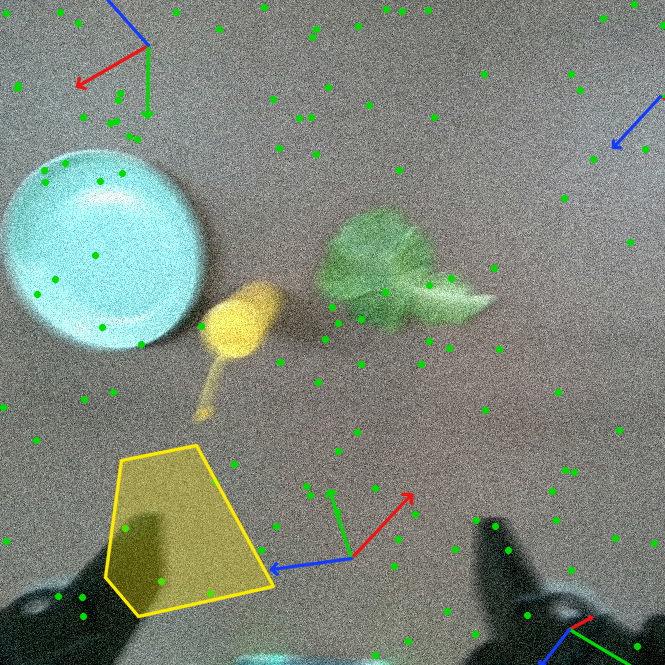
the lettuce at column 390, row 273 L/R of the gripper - right
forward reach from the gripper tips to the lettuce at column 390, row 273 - 38.8 centimeters
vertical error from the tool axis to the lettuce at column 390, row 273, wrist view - up 7.7 centimeters
